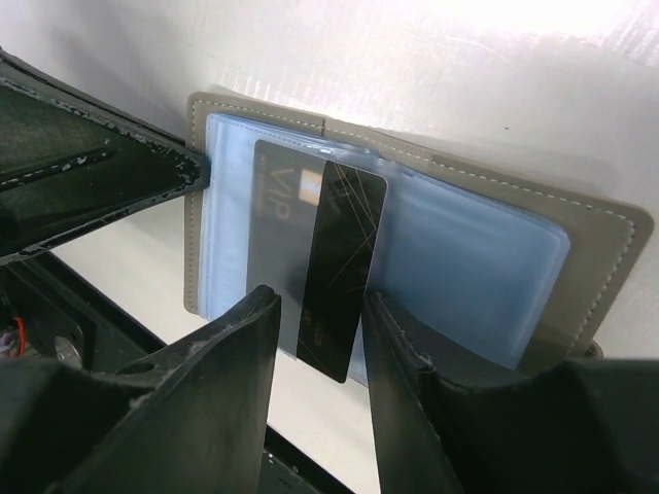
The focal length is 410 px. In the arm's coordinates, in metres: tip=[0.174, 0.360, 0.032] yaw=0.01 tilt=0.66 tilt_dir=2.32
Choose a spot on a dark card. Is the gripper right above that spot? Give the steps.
Dark card: at (345, 237)
Going straight down, the gripper lands at: (326, 288)
Error right in the picture ≈ 0.007 m
Error up in the picture ≈ 0.022 m
Picture right, in the arm's axes = (cos(yaw), sin(yaw)) = (cos(0.01), sin(0.01)) = (1.000, 0.010)
Picture up, in the arm's axes = (-sin(yaw), cos(yaw)) = (-0.010, 1.000)
Move = error right × picture right + error up × picture up = 0.007 × (1.000, 0.010) + 0.022 × (-0.010, 1.000) = (0.007, 0.022) m
Goal = tip + move = (0.174, 0.360) + (0.007, 0.022) = (0.181, 0.382) m
Distance to move = √(0.007² + 0.022²) = 0.023 m
Lined up (within 0.02 m)? 0.023 ≥ 0.02, so no
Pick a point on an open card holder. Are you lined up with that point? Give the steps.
Open card holder: at (613, 247)
Going straight down, the gripper lands at: (326, 288)
Error right in the picture ≈ 0.087 m
Error up in the picture ≈ 0.029 m
Picture right, in the arm's axes = (cos(yaw), sin(yaw)) = (cos(0.01), sin(0.01)) = (1.000, 0.010)
Picture up, in the arm's axes = (-sin(yaw), cos(yaw)) = (-0.010, 1.000)
Move = error right × picture right + error up × picture up = 0.087 × (1.000, 0.010) + 0.029 × (-0.010, 1.000) = (0.087, 0.030) m
Goal = tip + move = (0.174, 0.360) + (0.087, 0.030) = (0.261, 0.390) m
Distance to move = √(0.087² + 0.030²) = 0.092 m
Lined up (within 0.02 m)? 0.092 ≥ 0.02, so no
